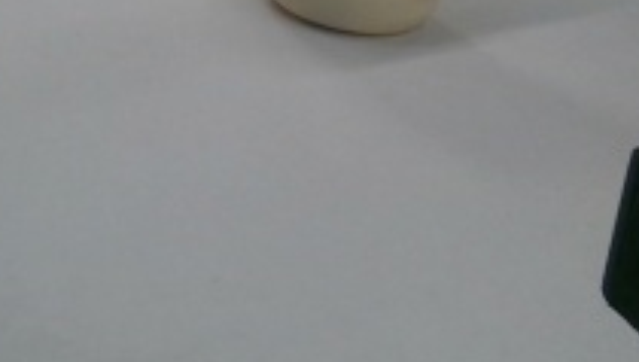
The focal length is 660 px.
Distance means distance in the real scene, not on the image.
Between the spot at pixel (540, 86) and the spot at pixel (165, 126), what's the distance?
Roughly 20.5 cm
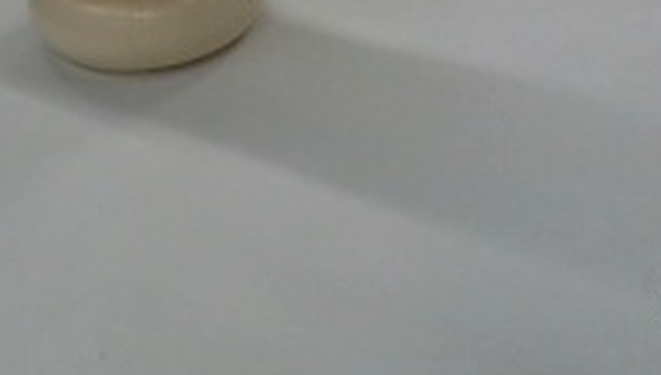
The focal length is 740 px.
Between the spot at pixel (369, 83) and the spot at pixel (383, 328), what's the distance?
Roughly 12.0 cm
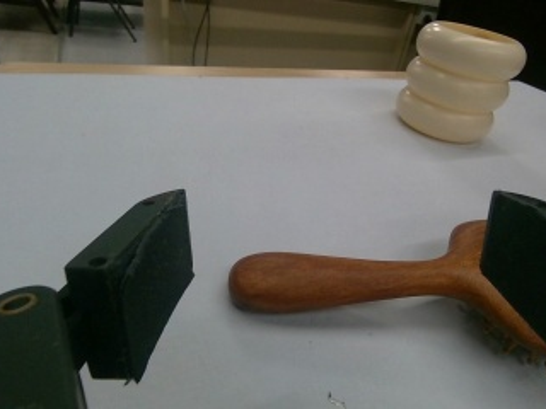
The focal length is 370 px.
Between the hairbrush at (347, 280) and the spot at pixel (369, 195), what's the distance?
Roughly 11.7 cm
